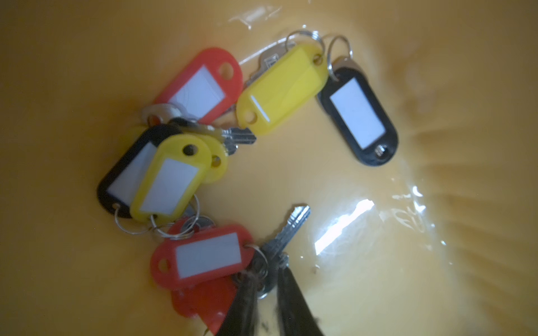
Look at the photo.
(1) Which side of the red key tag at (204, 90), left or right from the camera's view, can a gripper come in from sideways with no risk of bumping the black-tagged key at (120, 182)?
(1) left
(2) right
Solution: (2)
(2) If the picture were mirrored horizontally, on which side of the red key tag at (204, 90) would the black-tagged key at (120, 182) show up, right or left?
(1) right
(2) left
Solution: (1)
